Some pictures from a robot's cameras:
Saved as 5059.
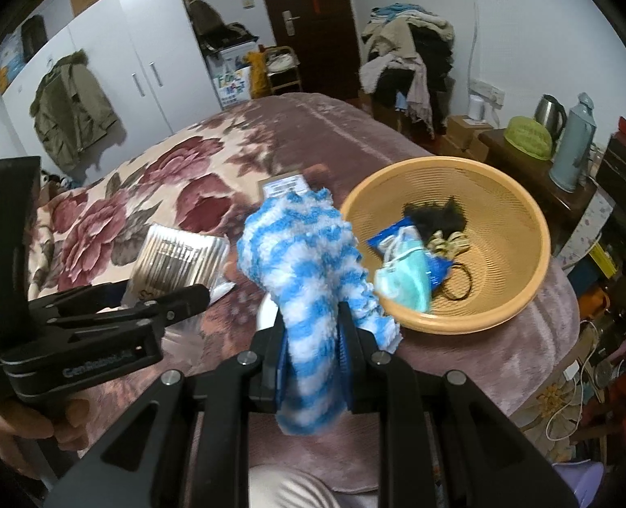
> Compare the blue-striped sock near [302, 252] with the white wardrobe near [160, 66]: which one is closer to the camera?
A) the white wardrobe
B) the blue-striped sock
B
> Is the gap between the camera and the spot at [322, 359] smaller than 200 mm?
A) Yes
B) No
A
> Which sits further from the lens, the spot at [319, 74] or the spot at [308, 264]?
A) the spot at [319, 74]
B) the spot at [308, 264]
A
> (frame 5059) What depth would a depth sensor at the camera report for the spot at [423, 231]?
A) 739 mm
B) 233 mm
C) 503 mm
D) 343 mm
D
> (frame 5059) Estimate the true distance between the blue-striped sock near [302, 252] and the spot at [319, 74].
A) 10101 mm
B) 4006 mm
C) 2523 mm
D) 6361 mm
C
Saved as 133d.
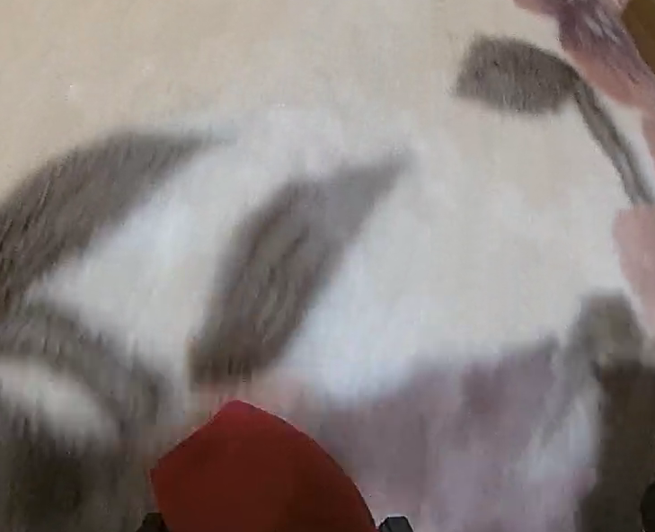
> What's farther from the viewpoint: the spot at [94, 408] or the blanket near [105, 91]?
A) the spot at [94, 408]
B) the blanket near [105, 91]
B
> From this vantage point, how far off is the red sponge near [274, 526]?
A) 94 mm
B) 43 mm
A
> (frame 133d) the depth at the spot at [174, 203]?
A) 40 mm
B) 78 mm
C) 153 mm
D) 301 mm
C
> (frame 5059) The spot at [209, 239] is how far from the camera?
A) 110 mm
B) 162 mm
B
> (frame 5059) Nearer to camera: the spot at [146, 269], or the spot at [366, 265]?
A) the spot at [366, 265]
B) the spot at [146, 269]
B
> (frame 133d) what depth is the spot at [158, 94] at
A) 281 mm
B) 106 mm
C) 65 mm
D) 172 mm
D
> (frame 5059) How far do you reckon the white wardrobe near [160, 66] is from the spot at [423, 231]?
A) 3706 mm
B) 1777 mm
B
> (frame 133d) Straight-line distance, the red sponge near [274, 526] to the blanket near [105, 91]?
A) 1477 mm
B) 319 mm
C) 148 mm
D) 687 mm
C
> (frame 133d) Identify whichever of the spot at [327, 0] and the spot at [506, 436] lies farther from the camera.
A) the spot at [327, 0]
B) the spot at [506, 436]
A
